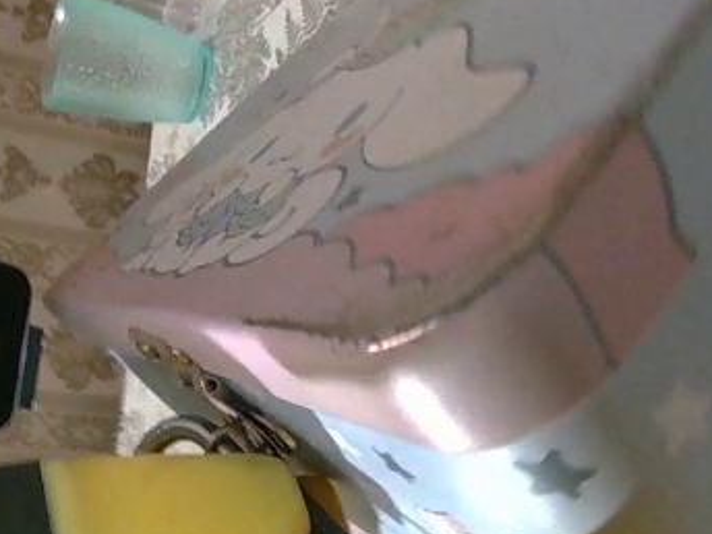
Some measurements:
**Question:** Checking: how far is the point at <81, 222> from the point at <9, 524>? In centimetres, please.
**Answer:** Approximately 61.3cm

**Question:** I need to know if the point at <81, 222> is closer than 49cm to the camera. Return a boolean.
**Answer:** False

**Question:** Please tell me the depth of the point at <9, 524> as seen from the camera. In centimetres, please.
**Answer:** Approximately 12.1cm

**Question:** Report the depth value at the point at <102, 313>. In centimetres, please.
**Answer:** Approximately 15.0cm

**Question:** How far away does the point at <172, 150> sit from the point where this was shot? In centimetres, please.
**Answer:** Approximately 59.5cm

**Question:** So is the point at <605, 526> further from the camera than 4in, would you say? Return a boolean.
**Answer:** False

